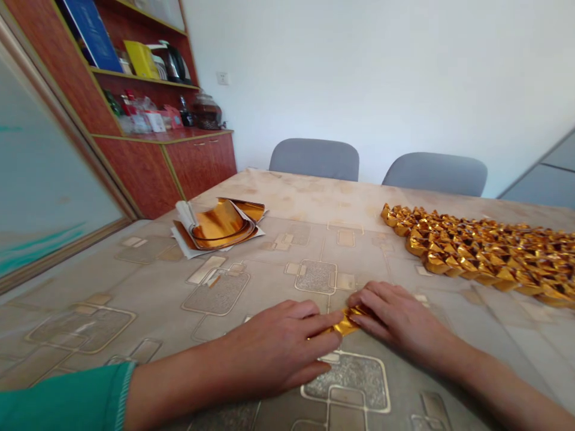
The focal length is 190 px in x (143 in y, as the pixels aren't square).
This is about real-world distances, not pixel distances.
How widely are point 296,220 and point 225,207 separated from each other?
0.169 m

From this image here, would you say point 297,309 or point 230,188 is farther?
point 230,188

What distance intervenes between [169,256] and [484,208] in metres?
0.926

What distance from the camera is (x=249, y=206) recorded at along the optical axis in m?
0.484

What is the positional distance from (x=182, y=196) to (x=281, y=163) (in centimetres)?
79.4

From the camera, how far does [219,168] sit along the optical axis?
5.517 feet

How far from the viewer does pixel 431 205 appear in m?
0.588

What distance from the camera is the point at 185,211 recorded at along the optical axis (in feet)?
1.263

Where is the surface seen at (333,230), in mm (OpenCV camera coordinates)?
(110, 46, 440)

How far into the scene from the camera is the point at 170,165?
3.876 feet

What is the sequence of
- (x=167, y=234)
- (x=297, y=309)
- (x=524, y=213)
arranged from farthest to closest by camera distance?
1. (x=524, y=213)
2. (x=167, y=234)
3. (x=297, y=309)

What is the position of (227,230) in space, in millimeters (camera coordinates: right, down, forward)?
(-114, 37, 381)

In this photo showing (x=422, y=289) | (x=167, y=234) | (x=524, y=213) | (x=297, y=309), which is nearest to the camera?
(x=297, y=309)

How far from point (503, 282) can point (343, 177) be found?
2.315ft

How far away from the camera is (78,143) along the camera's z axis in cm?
114.9

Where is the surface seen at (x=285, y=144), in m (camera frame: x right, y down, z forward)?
(-0.004, -0.419, 0.835)

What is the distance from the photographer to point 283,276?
1.038ft

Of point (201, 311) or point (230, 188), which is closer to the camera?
point (201, 311)

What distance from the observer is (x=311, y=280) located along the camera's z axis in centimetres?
30.9

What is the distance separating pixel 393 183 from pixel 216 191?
0.701m

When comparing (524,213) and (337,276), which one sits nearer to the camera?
(337,276)

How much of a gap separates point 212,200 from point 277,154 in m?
0.468

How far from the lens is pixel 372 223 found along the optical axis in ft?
1.541
